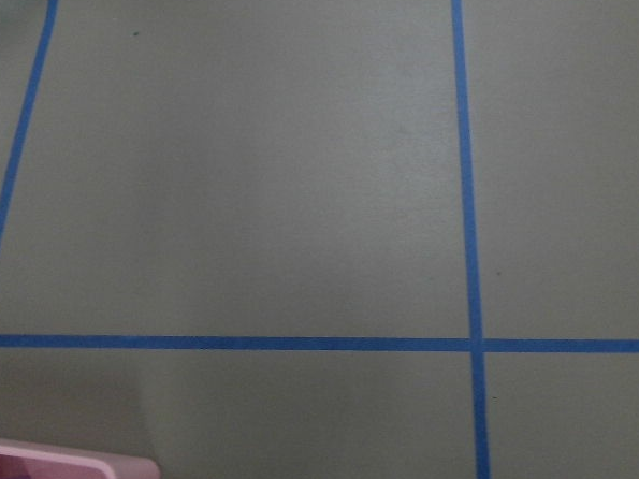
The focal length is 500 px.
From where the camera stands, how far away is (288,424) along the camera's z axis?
0.369 metres

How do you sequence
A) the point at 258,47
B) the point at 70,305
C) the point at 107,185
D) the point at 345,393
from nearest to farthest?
the point at 345,393 → the point at 70,305 → the point at 107,185 → the point at 258,47

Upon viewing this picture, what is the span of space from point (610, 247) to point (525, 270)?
75 millimetres

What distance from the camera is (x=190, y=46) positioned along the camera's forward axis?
47.9 centimetres

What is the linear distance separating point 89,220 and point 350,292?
0.230m

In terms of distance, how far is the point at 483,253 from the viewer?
1.332 feet

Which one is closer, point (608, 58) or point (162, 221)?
point (162, 221)

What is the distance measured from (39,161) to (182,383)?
0.239 meters

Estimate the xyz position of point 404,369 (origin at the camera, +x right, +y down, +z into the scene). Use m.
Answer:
(0.065, 0.100, 0.379)

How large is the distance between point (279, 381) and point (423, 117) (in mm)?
261

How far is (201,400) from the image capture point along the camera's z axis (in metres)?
0.376

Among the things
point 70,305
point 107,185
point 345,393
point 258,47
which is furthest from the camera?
point 258,47

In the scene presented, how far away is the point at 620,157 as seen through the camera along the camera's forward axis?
16.93 inches

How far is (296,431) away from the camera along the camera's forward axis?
1.205 ft

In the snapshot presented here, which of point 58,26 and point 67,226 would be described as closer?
point 67,226

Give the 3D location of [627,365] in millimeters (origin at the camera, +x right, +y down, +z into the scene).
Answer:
(236, 97, 375)

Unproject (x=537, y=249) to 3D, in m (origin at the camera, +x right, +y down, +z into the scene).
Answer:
(0.180, 0.008, 0.406)

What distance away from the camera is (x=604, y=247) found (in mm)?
405

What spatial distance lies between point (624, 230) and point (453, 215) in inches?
5.59

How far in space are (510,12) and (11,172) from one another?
1.607 ft

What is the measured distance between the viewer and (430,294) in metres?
0.397

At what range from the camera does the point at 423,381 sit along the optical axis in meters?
0.376

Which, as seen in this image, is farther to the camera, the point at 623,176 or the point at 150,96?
the point at 150,96
